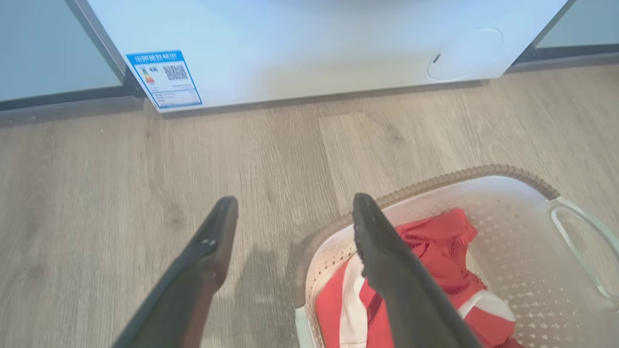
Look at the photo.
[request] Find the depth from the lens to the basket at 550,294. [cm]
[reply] I'd estimate 31.4 centimeters.
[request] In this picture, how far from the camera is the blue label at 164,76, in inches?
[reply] Looks like 15.0 inches.
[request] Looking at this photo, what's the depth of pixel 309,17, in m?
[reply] Its depth is about 0.332 meters.
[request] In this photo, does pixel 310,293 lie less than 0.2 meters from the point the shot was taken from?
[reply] No
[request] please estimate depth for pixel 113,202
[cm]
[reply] Close to 42.1 centimeters.
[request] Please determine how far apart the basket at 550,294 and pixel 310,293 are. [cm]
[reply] Straight line: 26.2 centimeters.
